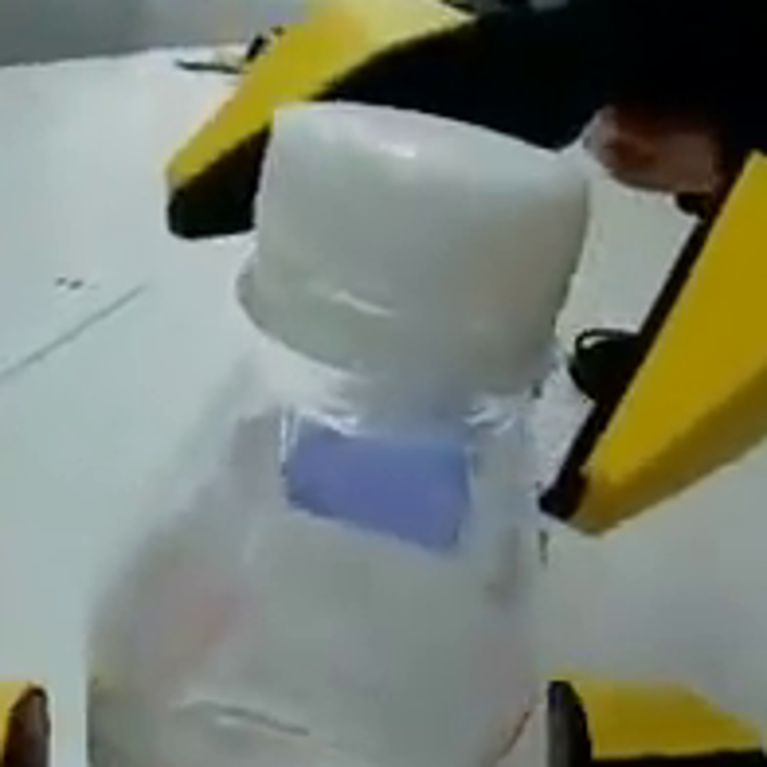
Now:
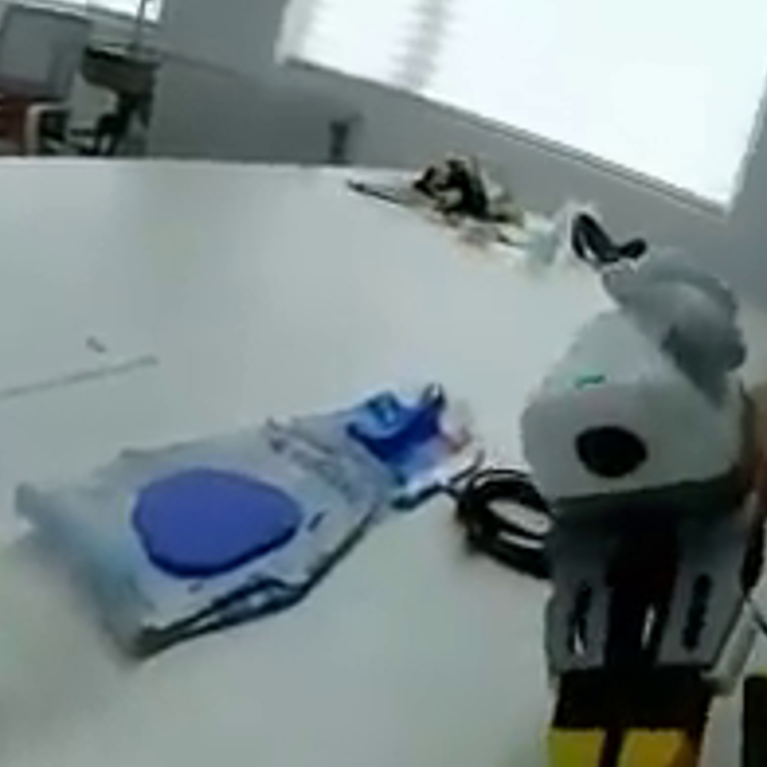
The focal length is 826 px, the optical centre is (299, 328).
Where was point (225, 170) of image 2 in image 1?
[56, 69]
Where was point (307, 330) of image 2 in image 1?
hidden
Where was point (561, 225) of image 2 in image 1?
hidden
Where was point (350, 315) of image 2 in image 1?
hidden
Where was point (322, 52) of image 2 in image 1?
out of view
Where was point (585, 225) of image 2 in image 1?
hidden
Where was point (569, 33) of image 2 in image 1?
out of view
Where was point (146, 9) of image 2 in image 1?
out of view
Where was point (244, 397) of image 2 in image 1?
hidden
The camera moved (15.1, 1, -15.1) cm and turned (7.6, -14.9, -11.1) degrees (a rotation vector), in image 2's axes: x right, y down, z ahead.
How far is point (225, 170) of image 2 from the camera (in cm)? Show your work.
In image 1: (56, 69)
Lens distortion: too large to triangulate
Estimated depth ≈ 149.4 cm
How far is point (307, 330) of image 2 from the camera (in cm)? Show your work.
In image 1: hidden, so can't triangulate
Estimated depth ≈ 81.1 cm
